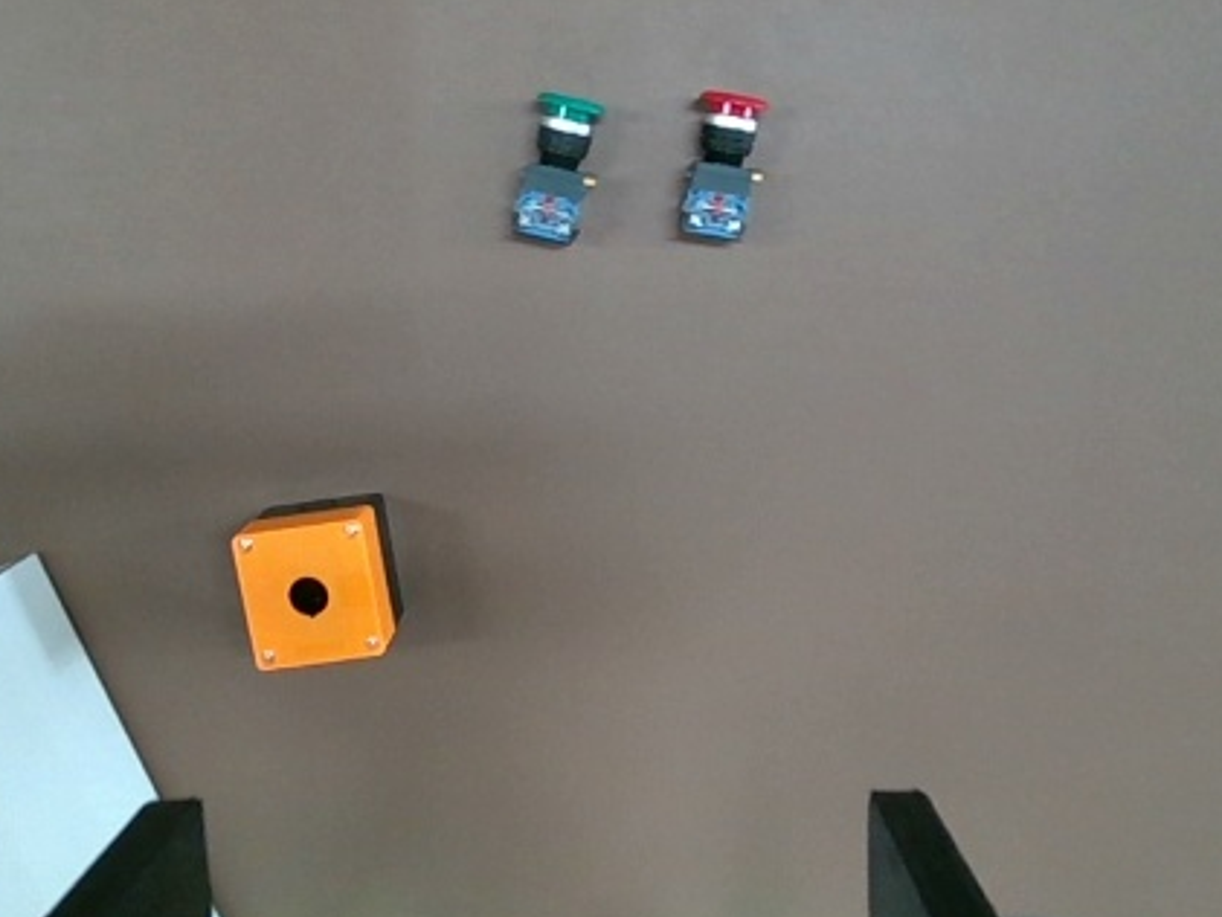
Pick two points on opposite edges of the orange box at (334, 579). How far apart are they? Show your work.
Real span ~ 8.0 cm
Opposite edges: (243, 596), (391, 570)
Apparent span = sqrt((391 - 243)**2 + (596 - 570)**2) = 150 px
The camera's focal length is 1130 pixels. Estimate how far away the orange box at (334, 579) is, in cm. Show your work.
Distance = focal length * real span / apparent span = 1130 * 8.0 / 150 = 60.3 cm
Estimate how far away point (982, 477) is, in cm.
66.4
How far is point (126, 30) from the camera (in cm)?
61.9
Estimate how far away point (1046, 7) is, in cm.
61.9
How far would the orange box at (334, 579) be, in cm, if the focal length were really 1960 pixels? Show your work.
Distance = focal length * real span / apparent span = 1960 * 8.0 / 150 = 104.5 cm
